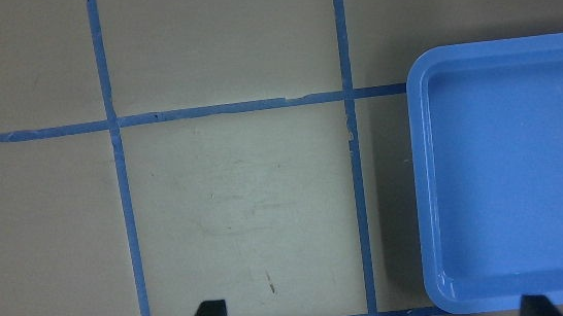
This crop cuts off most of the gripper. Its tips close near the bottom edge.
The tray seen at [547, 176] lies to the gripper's right.
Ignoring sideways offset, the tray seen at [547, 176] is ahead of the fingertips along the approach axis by 0.329 m.
